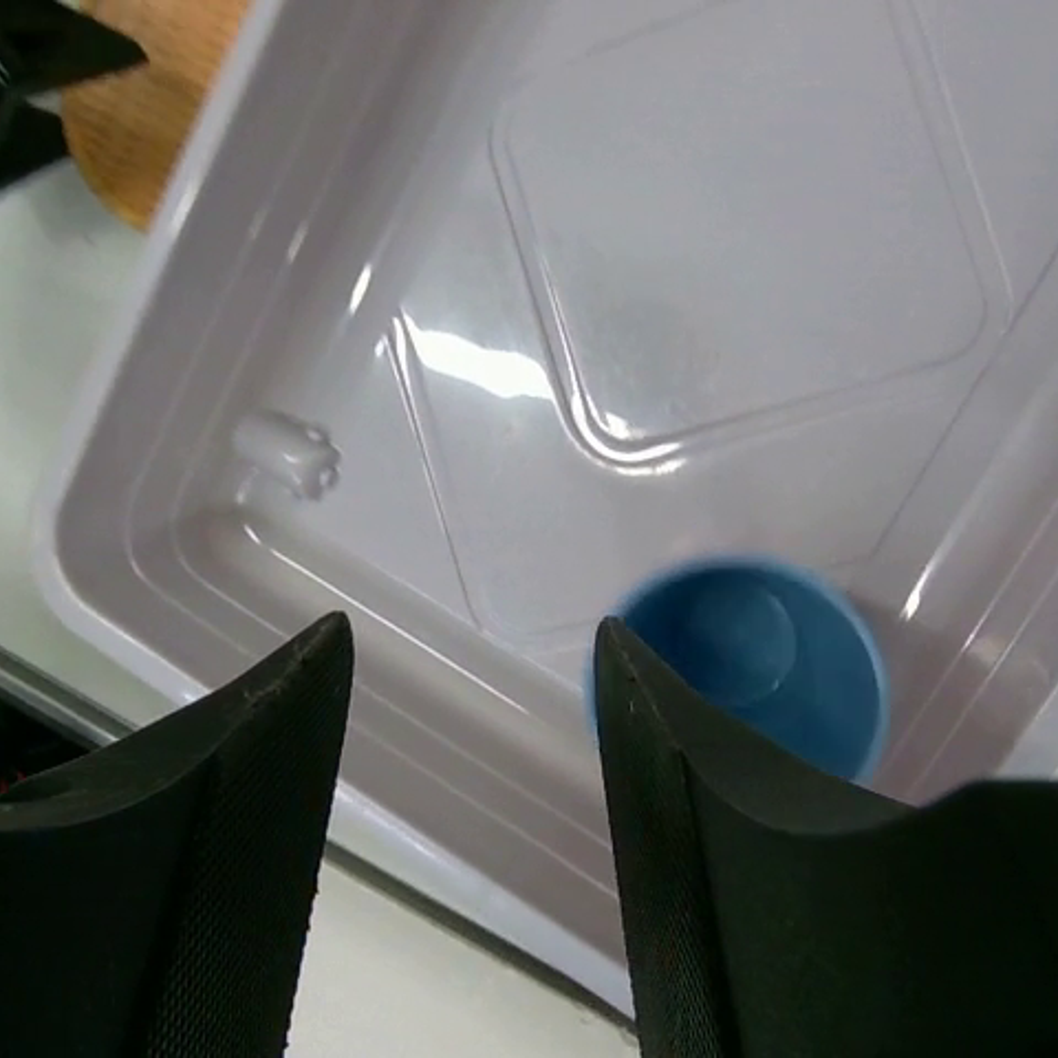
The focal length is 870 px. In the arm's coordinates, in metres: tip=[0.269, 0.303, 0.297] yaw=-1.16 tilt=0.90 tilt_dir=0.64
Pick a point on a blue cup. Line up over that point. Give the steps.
Blue cup: pixel (772, 644)
Where the gripper would land: (650, 560)
Offset right in the picture ≈ 0.056 m
Offset up in the picture ≈ -0.036 m
Picture right, in the arm's axes = (cos(yaw), sin(yaw)) = (cos(-1.16), sin(-1.16)) = (0.399, -0.917)
Picture up, in the arm's axes = (-sin(yaw), cos(yaw)) = (0.917, 0.399)
Move = offset right × picture right + offset up × picture up = 0.056 × (0.399, -0.917) + (-0.036) × (0.917, 0.399) = (-0.011, -0.066) m
Target = tip + move = (0.269, 0.303) + (-0.011, -0.066) = (0.258, 0.237) m
Length of the move = √((-0.011)² + (-0.066)²) = 0.067 m
Lined up to begin with (within 0.02 m)? 0.067 ≥ 0.02, so no
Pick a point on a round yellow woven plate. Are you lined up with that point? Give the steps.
Round yellow woven plate: pixel (128, 120)
Where the gripper would land: (650, 560)
Offset right in the picture ≈ -0.282 m
Offset up in the picture ≈ 0.237 m
Picture right, in the arm's axes = (cos(yaw), sin(yaw)) = (cos(-1.16), sin(-1.16)) = (0.399, -0.917)
Picture up, in the arm's axes = (-sin(yaw), cos(yaw)) = (0.917, 0.399)
Move = offset right × picture right + offset up × picture up = -0.282 × (0.399, -0.917) + 0.237 × (0.917, 0.399) = (0.105, 0.353) m
Target = tip + move = (0.269, 0.303) + (0.105, 0.353) = (0.374, 0.656) m
Length of the move = √(0.105² + 0.353²) = 0.368 m
Lined up (within 0.02 m)? 0.368 ≥ 0.02, so no
